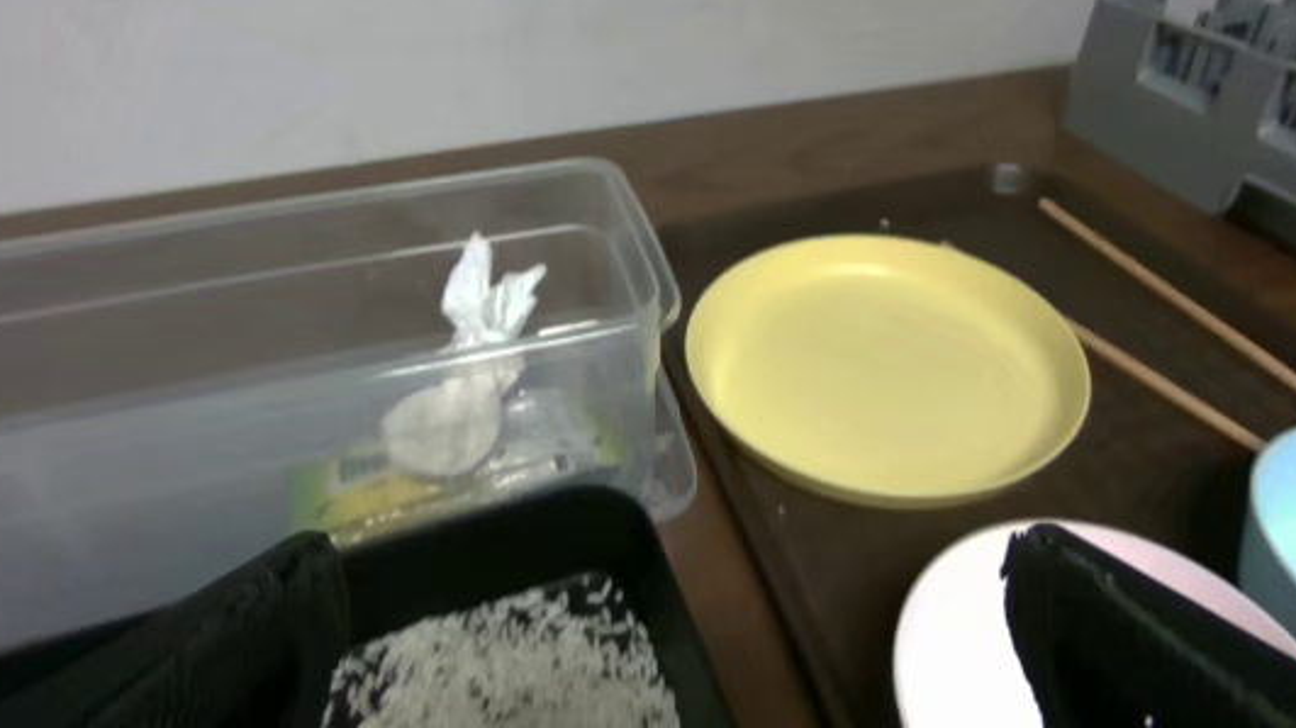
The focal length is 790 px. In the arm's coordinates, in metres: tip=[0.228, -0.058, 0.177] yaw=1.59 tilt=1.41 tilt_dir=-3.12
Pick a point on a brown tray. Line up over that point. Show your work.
Brown tray: at (1148, 476)
Spot straight below the gripper: below the image
Gap right in the image ≈ 0.200 m
Gap up in the image ≈ 0.167 m
Image right, in the arm's axes = (cos(yaw), sin(yaw)) = (cos(1.59), sin(1.59)) = (-0.019, 1.000)
Image up, in the arm's axes = (-sin(yaw), cos(yaw)) = (-1.000, -0.019)
Move = gap right × image right + gap up × image up = 0.200 × (-0.019, 1.000) + 0.167 × (-1.000, -0.019) = (-0.171, 0.197) m
New position = tip + move = (0.228, -0.058) + (-0.171, 0.197) = (0.057, 0.139) m
Length of the move = √((-0.171)² + 0.197²) = 0.261 m
Already lined up (within 0.02 m)? 0.261 ≥ 0.02, so no
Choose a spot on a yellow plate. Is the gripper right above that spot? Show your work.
Yellow plate: at (890, 366)
Spot straight below the gripper: below the image
Gap right in the image ≈ 0.106 m
Gap up in the image ≈ 0.237 m
Image right, in the arm's axes = (cos(yaw), sin(yaw)) = (cos(1.59), sin(1.59)) = (-0.019, 1.000)
Image up, in the arm's axes = (-sin(yaw), cos(yaw)) = (-1.000, -0.019)
Move = gap right × image right + gap up × image up = 0.106 × (-0.019, 1.000) + 0.237 × (-1.000, -0.019) = (-0.239, 0.101) m
New position = tip + move = (0.228, -0.058) + (-0.239, 0.101) = (-0.011, 0.043) m
Length of the move = √((-0.239)² + 0.101²) = 0.259 m
Lined up (within 0.02 m)? 0.259 ≥ 0.02, so no
